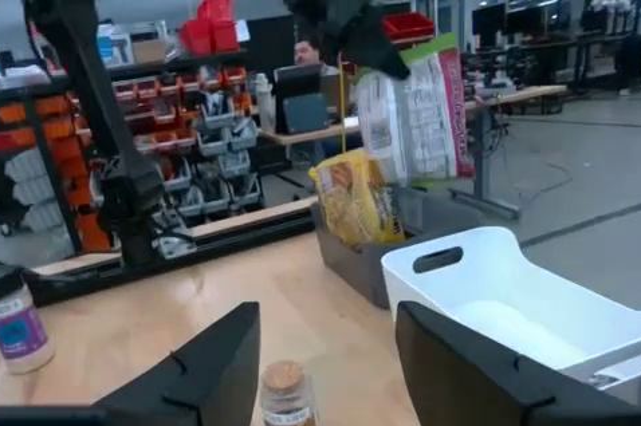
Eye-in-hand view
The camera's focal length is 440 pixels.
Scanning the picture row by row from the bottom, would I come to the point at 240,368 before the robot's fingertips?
yes
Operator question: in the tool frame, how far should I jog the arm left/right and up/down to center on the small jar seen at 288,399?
left 0.008m, down 0.151m
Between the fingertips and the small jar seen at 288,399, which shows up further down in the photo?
the small jar seen at 288,399
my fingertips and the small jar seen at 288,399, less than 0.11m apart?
no
